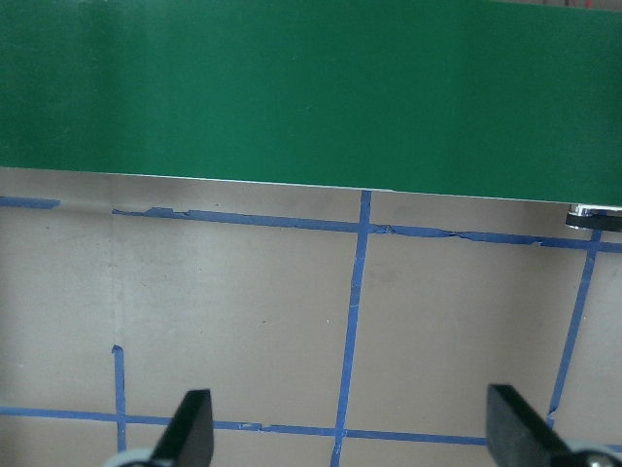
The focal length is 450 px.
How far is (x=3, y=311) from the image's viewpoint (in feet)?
1.554

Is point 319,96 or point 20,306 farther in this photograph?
point 20,306

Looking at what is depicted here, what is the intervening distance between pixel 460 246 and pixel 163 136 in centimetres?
30.1

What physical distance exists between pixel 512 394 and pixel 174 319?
15.79 inches

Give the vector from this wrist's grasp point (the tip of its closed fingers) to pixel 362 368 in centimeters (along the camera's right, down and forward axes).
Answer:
(4.2, 8.9, 33.2)

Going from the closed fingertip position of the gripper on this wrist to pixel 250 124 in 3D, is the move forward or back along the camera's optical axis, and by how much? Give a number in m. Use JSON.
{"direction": "forward", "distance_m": 0.199}

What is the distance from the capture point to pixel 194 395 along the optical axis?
140 mm

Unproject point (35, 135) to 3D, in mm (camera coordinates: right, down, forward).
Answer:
(-222, -78, 360)

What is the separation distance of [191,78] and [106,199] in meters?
0.169

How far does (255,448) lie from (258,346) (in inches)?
5.00

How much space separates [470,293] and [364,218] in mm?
138

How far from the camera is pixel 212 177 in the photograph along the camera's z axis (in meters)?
0.366

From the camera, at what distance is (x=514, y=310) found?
478 mm

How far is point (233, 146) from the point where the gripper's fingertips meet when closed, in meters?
0.250

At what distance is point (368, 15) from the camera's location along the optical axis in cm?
34.3

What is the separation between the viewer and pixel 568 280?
470mm

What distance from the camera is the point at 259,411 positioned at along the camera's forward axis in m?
0.504

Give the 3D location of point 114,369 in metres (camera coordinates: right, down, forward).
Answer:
(-0.216, 0.147, 0.490)

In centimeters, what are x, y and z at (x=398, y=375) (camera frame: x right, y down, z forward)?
(9.4, 15.5, 49.5)

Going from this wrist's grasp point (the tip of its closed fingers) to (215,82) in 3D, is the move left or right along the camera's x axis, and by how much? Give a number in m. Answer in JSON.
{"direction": "left", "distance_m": 0.088}

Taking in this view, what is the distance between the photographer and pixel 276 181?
0.367 metres

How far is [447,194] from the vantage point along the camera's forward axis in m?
0.370

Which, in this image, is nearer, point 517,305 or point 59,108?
point 59,108

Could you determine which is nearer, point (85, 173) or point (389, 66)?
point (389, 66)

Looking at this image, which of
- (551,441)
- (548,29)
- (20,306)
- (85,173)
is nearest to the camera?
(551,441)

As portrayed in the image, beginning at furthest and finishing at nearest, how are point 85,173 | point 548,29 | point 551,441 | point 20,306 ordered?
point 20,306 > point 85,173 > point 548,29 > point 551,441

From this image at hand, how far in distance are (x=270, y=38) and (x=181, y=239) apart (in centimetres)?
21.6
